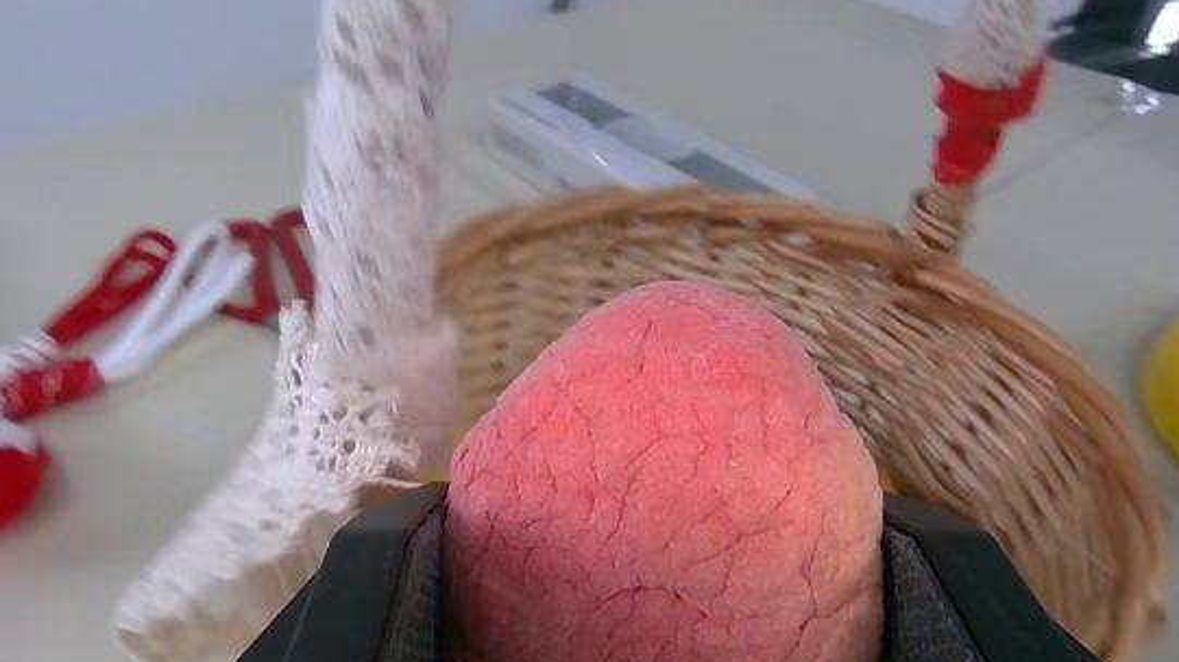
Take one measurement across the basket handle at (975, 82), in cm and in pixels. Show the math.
Real size ≈ 2.4 cm
Endpoints: (940, 72), (1036, 100)
Size in pixels = √((1036 - 940)² + (100 - 72)²) = 100 px
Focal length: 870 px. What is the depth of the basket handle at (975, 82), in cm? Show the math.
Depth = focal length · real size / size in pixels = 870 · 2.4 / 100 = 20.9 cm
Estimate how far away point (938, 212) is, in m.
0.235
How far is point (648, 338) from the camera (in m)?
0.088
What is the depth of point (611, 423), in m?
0.081
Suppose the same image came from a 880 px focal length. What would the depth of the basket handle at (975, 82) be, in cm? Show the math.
Depth = focal length · real size / size in pixels = 880 · 2.4 / 100 = 21.1 cm
